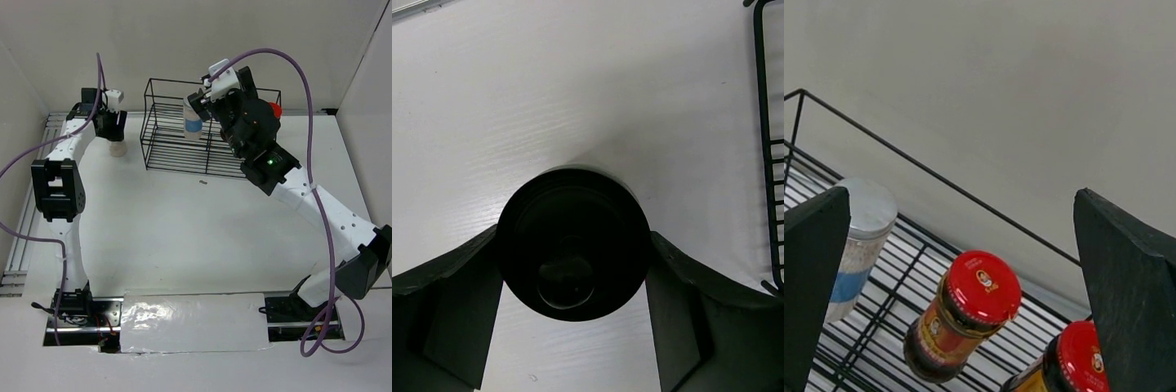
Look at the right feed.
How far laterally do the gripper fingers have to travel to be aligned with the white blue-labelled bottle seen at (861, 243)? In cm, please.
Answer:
8.5cm to the left
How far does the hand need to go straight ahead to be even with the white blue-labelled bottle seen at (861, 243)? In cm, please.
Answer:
7.2cm
